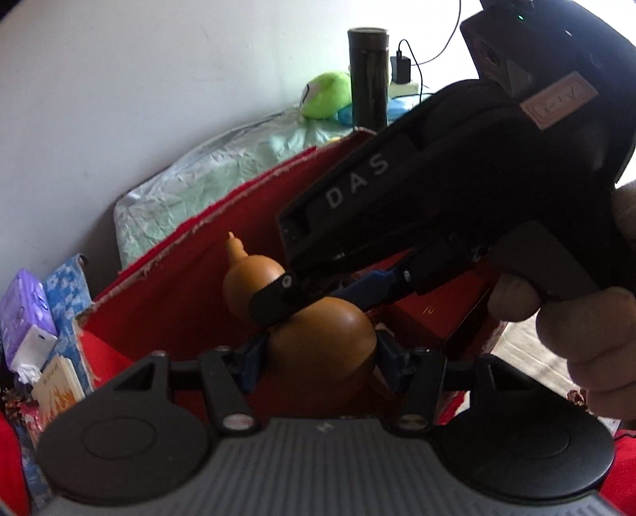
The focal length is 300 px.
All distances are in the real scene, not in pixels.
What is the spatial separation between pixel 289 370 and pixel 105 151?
1.757 feet

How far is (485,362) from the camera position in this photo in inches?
3.39

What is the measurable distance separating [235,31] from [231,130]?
20.7cm

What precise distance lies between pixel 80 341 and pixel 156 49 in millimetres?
487

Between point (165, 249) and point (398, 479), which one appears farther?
point (165, 249)

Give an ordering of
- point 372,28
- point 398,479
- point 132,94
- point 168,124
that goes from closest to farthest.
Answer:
point 398,479 → point 372,28 → point 132,94 → point 168,124

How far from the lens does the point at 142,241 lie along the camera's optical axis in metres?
0.366

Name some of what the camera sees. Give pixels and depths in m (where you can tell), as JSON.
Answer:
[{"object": "green plush", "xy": [326, 92], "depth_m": 0.460}, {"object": "gourd", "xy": [318, 341], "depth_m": 0.118}, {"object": "bed", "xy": [199, 185], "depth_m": 0.433}, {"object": "red box", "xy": [178, 285]}]

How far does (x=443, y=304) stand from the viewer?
8.97 inches

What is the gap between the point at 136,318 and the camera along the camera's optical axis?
7.43 inches

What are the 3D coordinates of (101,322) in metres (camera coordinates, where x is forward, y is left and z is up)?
(0.164, 0.164, -0.042)

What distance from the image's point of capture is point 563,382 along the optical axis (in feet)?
0.683

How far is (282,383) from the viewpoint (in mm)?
121

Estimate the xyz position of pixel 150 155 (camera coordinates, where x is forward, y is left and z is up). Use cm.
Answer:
(46.5, 33.8, 20.7)

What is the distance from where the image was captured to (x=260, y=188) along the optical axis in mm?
214

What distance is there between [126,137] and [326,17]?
494mm

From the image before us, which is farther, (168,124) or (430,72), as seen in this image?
(430,72)

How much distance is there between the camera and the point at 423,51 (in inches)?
28.65
